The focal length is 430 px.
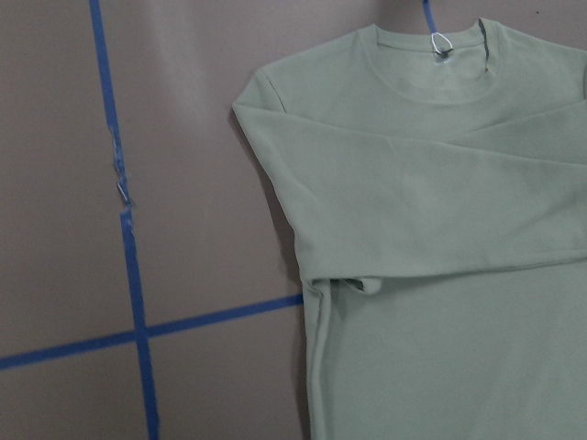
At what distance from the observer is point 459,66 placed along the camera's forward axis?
0.540 meters

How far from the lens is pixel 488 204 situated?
1.581 feet

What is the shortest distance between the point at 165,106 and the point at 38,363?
25.7cm

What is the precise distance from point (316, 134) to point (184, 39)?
174 mm

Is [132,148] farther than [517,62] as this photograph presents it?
No

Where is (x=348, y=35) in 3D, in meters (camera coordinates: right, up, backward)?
(0.066, 0.225, -0.511)

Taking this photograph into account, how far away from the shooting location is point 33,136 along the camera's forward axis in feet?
1.279

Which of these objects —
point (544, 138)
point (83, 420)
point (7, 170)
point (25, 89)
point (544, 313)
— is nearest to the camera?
point (83, 420)

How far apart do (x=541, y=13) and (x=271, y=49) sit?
41.5 cm

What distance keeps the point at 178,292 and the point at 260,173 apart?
0.142 meters

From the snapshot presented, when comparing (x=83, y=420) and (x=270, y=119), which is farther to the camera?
(x=270, y=119)

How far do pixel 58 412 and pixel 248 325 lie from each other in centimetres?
16.2

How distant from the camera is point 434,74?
526mm

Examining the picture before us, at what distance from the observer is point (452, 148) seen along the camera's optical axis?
1.630 ft

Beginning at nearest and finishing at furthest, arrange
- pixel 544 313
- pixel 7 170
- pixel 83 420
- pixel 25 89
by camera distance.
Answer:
1. pixel 83 420
2. pixel 7 170
3. pixel 25 89
4. pixel 544 313

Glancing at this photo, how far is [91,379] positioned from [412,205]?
13.57 inches

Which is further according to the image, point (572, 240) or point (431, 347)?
point (572, 240)

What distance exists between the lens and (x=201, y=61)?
0.453 m

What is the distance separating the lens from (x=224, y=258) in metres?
0.399

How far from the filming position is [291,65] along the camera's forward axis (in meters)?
0.477

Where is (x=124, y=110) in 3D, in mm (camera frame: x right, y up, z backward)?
(-166, 110, -417)

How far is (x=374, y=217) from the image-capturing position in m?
0.444

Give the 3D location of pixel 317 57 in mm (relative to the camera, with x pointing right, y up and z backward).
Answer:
(27, 190, -491)
